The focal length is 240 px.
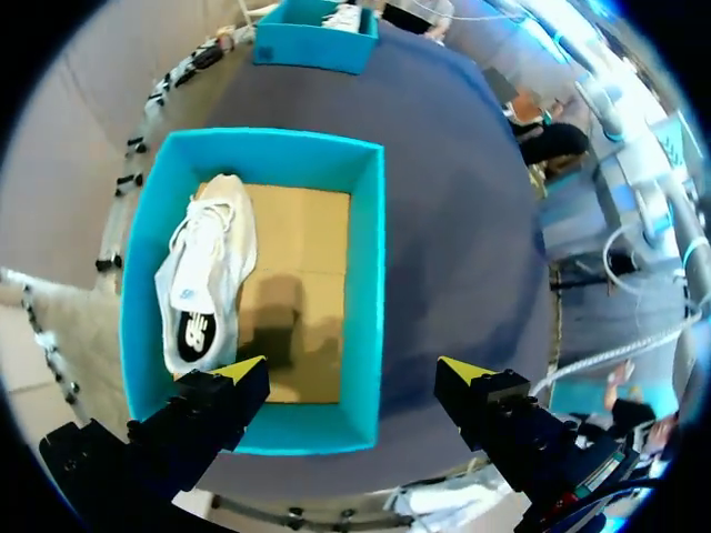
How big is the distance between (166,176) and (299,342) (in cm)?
31.4

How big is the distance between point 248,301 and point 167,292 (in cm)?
13.3

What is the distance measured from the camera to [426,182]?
464mm

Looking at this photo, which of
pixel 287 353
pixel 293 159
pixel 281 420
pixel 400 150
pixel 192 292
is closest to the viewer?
pixel 192 292

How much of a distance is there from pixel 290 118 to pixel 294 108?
36mm

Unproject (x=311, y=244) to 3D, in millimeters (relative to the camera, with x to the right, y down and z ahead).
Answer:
(-68, -43, 372)

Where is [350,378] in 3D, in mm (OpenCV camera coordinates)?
(-4, 148, 303)

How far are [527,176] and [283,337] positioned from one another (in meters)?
0.89

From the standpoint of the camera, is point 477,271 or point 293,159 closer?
point 293,159

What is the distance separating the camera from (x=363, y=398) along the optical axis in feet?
0.81

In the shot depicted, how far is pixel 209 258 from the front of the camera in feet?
0.80

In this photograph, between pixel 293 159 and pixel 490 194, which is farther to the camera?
pixel 490 194

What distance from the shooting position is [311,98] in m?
0.43

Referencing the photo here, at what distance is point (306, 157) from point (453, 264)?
1.121 ft

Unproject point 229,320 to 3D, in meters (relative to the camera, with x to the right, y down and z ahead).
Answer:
(-0.164, 0.064, 0.276)

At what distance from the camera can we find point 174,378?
10.66 inches

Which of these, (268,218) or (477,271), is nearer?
(268,218)

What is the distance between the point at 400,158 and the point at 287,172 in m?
0.26

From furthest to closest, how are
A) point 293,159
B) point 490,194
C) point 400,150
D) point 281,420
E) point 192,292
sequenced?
point 490,194, point 400,150, point 293,159, point 281,420, point 192,292

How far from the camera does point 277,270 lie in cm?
35.1

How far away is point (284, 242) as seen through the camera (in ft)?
1.18

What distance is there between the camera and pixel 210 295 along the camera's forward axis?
220 millimetres

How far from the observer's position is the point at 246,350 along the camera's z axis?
31.7cm
